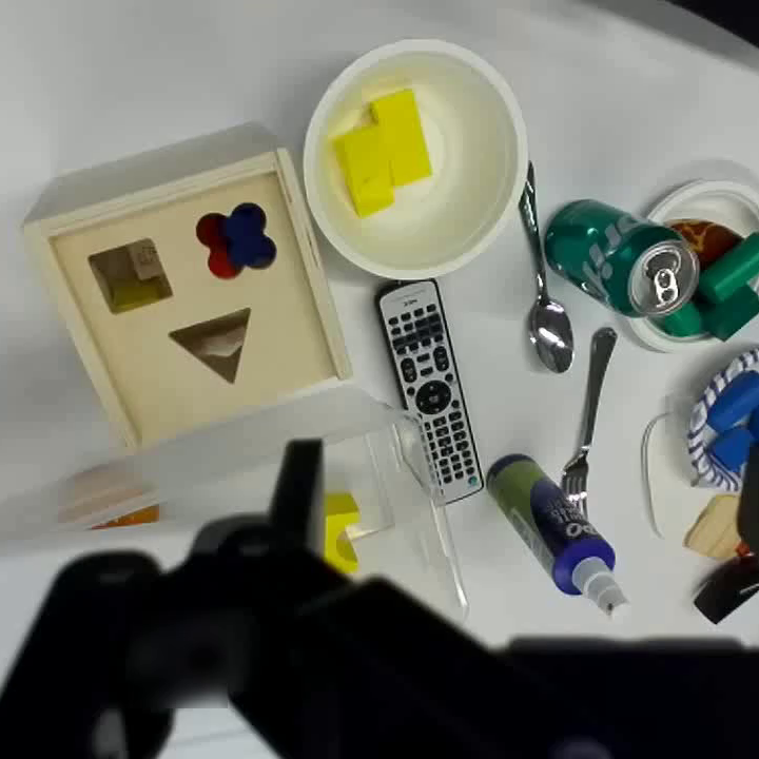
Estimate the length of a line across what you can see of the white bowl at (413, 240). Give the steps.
Physical span ≈ 15.5 cm
Opposite edges: (304, 159), (527, 159)
Apparent span = 527 - 304 = 223 px
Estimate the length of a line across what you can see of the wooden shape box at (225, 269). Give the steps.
Physical span ≈ 14.0 cm
Opposite edges: (66, 324), (314, 240)
Apparent span = sqrt((314 - 66)^2 + (324 - 240)^2) = 262 px
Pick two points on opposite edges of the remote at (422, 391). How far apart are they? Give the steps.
Physical span ≈ 4.7 cm
Opposite edges: (403, 397), (459, 382)
Apparent span = sqrt((459 - 403)^2 + (397 - 382)^2) = 58 px
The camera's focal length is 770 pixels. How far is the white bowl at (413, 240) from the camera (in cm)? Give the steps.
Distance from the camera = focal length * physical span / apparent span = 770 * 15.5 / 223 = 53.5 cm
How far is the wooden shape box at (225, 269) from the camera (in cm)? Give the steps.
Distance from the camera = focal length * physical span / apparent span = 770 * 14.0 / 262 = 41.1 cm
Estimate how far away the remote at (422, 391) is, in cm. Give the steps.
Distance from the camera = focal length * physical span / apparent span = 770 * 4.7 / 58 = 62.4 cm
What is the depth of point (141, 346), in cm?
43.4
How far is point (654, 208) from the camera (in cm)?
61.9
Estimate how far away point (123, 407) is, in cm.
44.1
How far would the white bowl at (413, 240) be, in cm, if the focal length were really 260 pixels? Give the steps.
Distance from the camera = focal length * physical span / apparent span = 260 * 15.5 / 223 = 18.1 cm
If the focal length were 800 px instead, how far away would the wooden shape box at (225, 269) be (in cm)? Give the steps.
Distance from the camera = focal length * physical span / apparent span = 800 * 14.0 / 262 = 42.7 cm
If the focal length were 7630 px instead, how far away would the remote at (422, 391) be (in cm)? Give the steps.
Distance from the camera = focal length * physical span / apparent span = 7630 * 4.7 / 58 = 618.3 cm
